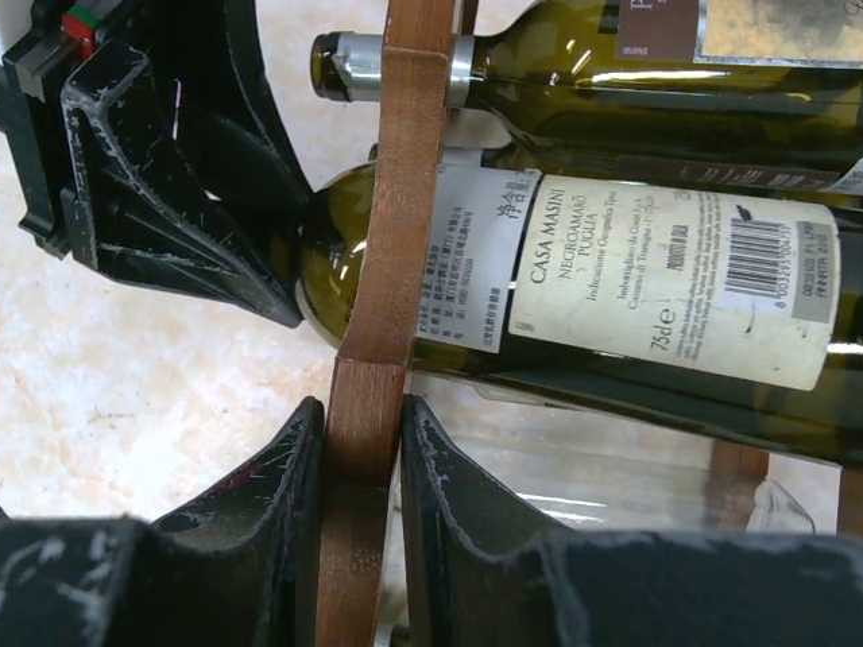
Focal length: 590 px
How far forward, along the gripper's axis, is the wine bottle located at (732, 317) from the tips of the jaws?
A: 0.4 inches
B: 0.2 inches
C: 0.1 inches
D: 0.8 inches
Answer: D
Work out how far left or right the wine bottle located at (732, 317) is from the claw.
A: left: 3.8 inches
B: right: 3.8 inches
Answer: B
